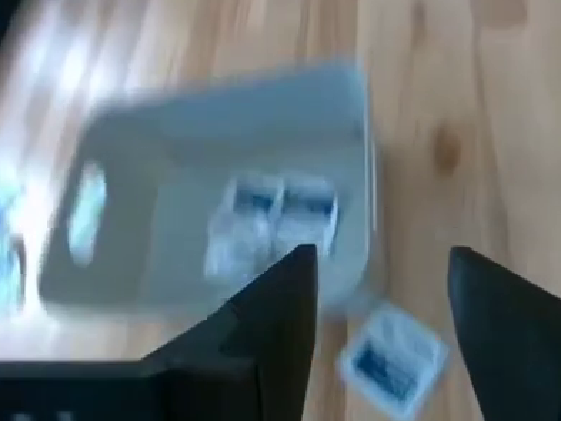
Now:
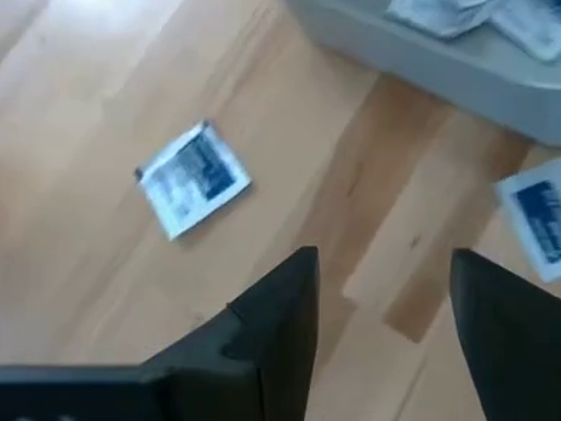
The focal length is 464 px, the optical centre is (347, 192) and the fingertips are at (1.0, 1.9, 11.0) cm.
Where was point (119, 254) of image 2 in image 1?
out of view
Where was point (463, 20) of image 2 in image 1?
[256, 254]
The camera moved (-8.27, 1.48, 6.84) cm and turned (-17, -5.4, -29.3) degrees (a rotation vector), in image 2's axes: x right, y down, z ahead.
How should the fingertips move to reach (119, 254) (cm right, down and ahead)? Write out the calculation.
Match in image 1: out of view, so can't triangulate
Depth by eye ~ 25.1 cm
Right of the camera ~ -12.5 cm
Down from the camera ~ 3.4 cm
From the fingertips = (right, down, depth) - fingertips = (-12.5, 3.4, 25.1) - (1.0, 1.9, 11.0) = (-13.5, 1.5, 14.1) cm
Between the fingers? no
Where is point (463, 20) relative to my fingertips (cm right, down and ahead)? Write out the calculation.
Match in image 1: (256, 254)
Lens distortion: small
Without the rotation = (256, 254) rotated by (17, 5.4, 29.3) degrees = (314, 79)
Shift in x = 314 - 463 = -149 px
Pixels from centre = 314 - 347 = -33 px
Depth = (focal length * move right - pixels from centre * move ahead) / shift = (464 * (-8.27) - (-33) * 6.84) / (-149) = (-3837.28 - (-225.72)) / (-149) = -3611.56 / (-149) = 24.2 cm
Right of the camera = (x - centre x) * depth / focal length = (463 - 347) * 24.2 / 464 = 6.0 cm
Down from the camera = (y - centre y) * depth / focal length = (20 - 192) * 24.2 / 464 = -9.0 cm
From the fingertips = (right, down, depth) - fingertips = (6.0, -9.0, 24.2) - (1.0, 1.9, 11.0) = (5.0, -10.9, 13.2) cm
Between the fingers? no
